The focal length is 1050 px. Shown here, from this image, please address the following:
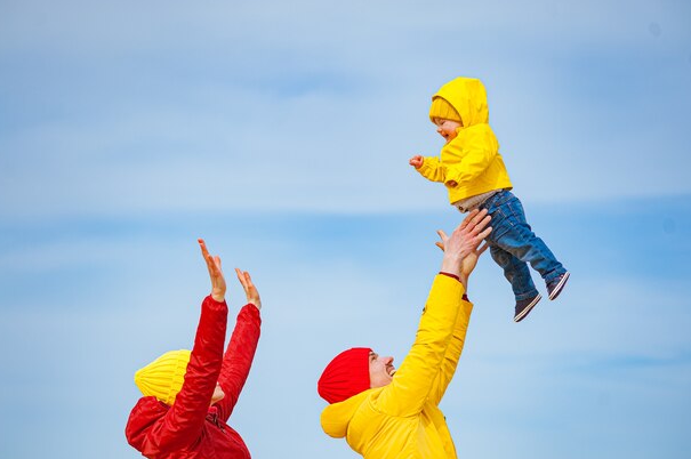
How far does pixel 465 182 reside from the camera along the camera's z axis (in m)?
6.92

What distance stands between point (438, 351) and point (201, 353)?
4.57 feet

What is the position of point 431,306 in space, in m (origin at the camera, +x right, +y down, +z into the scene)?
(0.50, 0.45, 6.07)

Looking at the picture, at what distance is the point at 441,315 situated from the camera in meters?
6.04

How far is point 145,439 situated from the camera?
22.0 ft

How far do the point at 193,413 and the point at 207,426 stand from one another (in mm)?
520

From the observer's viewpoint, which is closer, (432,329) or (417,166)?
(432,329)

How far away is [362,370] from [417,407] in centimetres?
50

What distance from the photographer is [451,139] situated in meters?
7.07

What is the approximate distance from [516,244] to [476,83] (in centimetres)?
112

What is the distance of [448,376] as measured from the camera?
6.78m

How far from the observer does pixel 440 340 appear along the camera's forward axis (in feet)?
19.8

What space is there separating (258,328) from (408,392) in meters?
2.01

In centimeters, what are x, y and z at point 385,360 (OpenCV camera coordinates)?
(25, 83, 662)

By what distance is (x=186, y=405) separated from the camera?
6340mm

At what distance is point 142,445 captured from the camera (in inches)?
266

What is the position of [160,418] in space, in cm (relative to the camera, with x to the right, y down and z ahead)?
(-119, 122, 675)

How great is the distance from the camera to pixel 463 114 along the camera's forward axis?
699 centimetres

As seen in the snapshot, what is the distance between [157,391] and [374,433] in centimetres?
154

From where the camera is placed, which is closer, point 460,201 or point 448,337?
point 448,337
